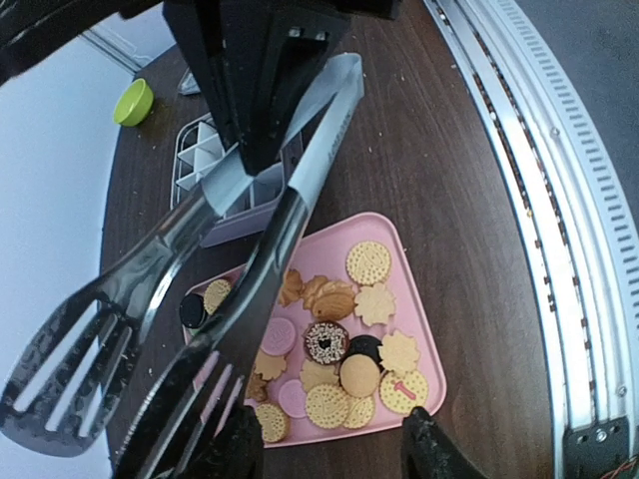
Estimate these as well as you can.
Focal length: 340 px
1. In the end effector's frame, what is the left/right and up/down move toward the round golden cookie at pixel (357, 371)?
2.6 centimeters right; 14.7 centimeters down
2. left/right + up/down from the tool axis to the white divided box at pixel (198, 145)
18.8 centimeters left; 4.2 centimeters up
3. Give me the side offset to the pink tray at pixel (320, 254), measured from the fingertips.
1.2 centimeters left
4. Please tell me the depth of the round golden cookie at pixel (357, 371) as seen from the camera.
30.8 centimeters
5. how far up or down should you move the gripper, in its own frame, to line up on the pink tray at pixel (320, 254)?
7.3 centimeters down
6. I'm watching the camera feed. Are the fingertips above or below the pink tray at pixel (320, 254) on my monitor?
below
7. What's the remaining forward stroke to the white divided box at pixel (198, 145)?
39.1 centimeters
